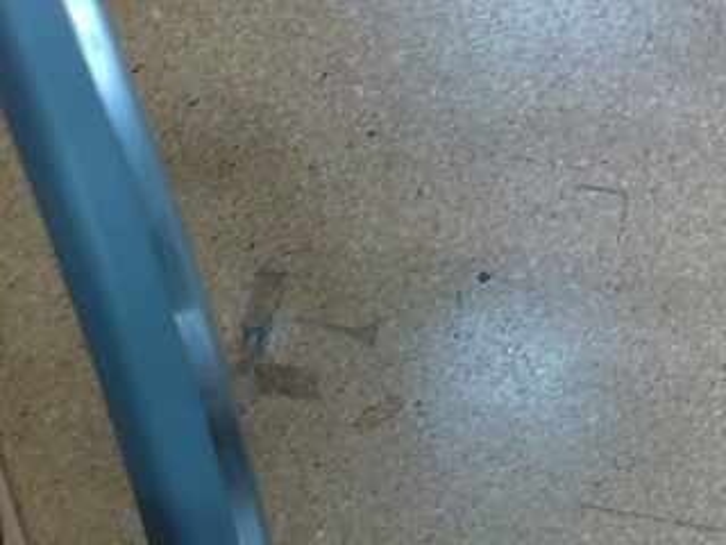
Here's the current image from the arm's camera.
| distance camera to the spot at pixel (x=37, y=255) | 24.6 centimeters. |
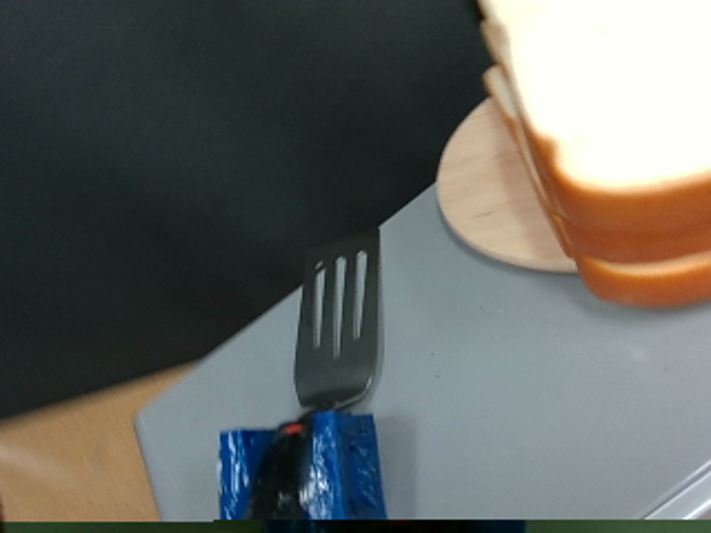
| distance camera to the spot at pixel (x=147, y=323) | 62.1 centimeters. |
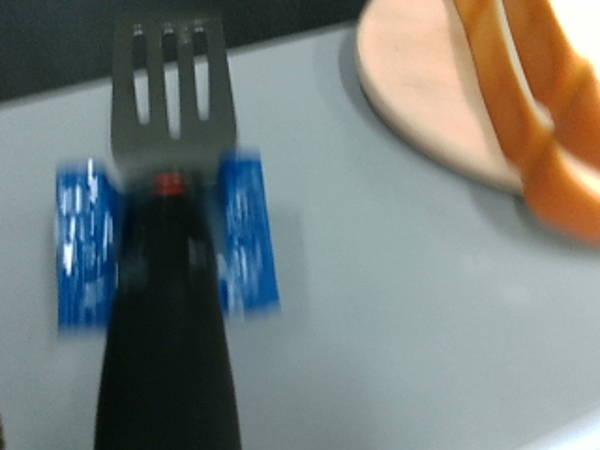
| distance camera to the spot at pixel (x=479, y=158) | 19.2 centimeters. |
